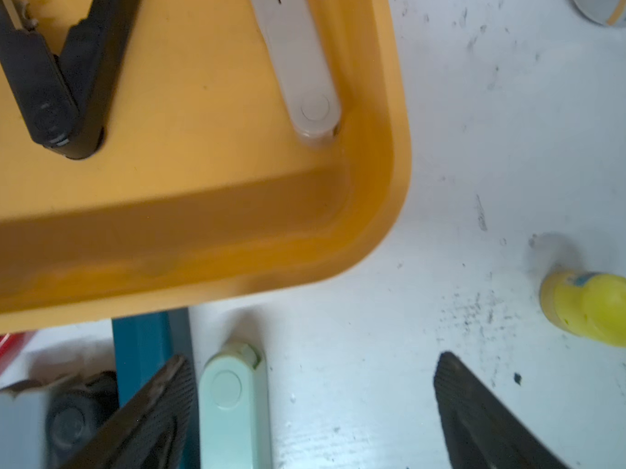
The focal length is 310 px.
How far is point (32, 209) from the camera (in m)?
0.205
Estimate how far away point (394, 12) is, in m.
0.221
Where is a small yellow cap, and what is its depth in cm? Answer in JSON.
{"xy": [595, 307], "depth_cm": 15.3}
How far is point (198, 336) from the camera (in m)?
0.191
